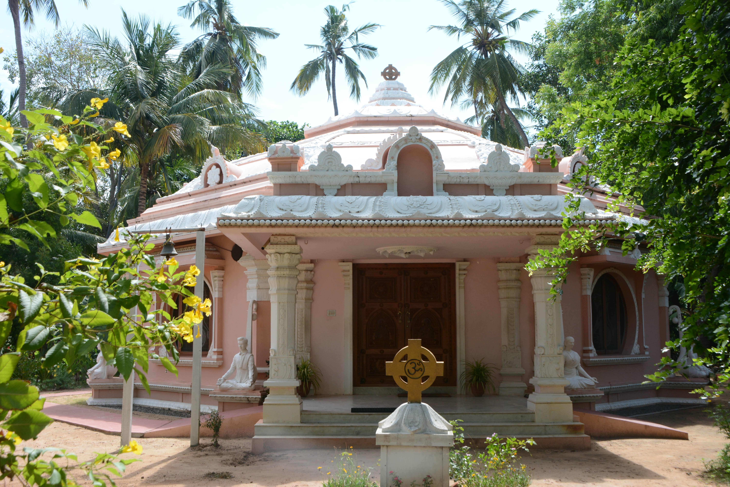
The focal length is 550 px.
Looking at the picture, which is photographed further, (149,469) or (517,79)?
(517,79)

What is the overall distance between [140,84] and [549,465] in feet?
48.2

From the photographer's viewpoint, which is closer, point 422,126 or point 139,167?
point 422,126

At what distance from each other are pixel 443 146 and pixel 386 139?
203cm

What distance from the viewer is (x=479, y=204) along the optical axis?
8.07 metres

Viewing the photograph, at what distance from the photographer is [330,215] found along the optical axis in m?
7.85

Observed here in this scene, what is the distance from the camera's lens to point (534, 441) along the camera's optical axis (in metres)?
6.80

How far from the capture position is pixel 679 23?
10.7 meters

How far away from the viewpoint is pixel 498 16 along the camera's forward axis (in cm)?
2295

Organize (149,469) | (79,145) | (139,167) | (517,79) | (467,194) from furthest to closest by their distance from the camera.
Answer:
(517,79) → (139,167) → (467,194) → (149,469) → (79,145)

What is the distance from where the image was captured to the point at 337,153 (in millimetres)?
9164

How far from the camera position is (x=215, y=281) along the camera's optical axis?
11.6 m

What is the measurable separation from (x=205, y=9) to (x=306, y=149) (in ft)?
50.4

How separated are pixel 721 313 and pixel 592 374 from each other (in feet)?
31.2

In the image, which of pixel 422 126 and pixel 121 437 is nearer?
pixel 121 437

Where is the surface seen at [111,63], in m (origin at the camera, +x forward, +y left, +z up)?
(16.62, 7.62, 5.41)

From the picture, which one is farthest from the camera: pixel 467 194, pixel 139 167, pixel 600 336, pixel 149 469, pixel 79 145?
pixel 139 167

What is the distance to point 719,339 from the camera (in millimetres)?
2213

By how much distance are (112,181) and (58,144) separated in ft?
84.7

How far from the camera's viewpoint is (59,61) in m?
24.1

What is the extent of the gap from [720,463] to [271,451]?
571 centimetres

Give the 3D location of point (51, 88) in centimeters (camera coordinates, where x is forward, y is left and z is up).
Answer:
(1805, 1023, 507)

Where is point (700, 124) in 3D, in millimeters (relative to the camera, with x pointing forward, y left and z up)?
(2641, -1606, 571)
